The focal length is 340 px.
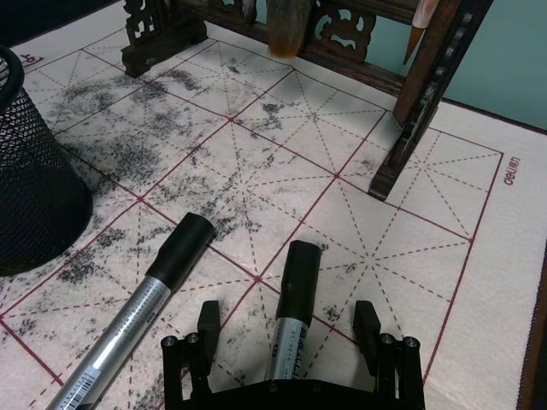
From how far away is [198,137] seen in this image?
10.35 inches

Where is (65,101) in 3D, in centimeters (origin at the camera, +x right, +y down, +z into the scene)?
(-17.7, -8.9, 28.6)

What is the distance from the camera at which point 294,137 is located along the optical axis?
26.8 centimetres

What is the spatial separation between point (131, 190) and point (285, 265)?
0.397ft

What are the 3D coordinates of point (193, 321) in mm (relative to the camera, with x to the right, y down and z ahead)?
(-42, 62, 180)

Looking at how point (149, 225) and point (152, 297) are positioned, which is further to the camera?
point (149, 225)

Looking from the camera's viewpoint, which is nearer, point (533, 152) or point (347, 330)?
point (347, 330)

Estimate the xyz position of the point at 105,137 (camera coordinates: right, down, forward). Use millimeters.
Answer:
(-129, -53, 261)

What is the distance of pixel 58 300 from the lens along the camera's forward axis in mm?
183

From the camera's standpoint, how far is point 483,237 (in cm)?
21.5

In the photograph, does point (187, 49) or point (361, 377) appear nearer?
point (361, 377)

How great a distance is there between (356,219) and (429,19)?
0.401ft

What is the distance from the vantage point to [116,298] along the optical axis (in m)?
0.185

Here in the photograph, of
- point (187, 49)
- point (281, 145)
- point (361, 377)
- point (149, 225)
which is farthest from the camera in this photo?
point (187, 49)

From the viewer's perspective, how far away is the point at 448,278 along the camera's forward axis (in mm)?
198

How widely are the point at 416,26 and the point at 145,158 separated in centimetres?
19.6

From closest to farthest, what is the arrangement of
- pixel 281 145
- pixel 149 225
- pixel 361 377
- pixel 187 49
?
pixel 361 377 → pixel 149 225 → pixel 281 145 → pixel 187 49

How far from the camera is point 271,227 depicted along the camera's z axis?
0.217 m

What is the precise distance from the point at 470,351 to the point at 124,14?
45.6cm

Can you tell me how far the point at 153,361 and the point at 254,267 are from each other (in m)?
0.072

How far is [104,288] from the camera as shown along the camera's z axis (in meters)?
0.189

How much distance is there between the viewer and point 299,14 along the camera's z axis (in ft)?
0.677

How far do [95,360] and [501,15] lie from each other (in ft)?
1.152
